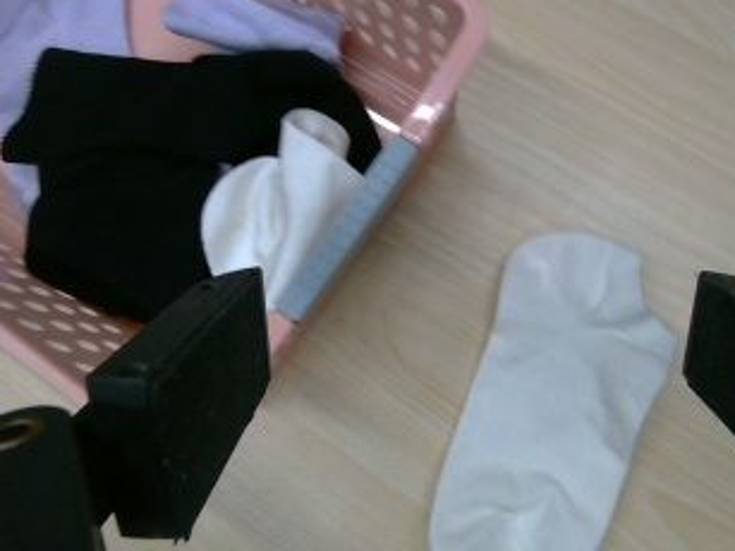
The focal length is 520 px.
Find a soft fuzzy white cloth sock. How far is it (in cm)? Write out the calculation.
Position in the image: (578, 358)
Opposite edges: (475, 380), (637, 431)
Span in the image = sqrt((637 - 475)^2 + (431 - 380)^2) = 170 px
Actual span ≈ 8.2 cm
Depth = focal length * actual span / span in the image = 520 * 8.2 / 170 = 25.1 cm
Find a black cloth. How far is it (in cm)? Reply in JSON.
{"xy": [132, 125], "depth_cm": 25.6}
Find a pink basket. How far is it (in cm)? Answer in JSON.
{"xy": [417, 22], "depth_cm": 23.5}
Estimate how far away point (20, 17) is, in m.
0.296
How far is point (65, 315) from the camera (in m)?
0.230
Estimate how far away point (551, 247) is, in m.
0.268
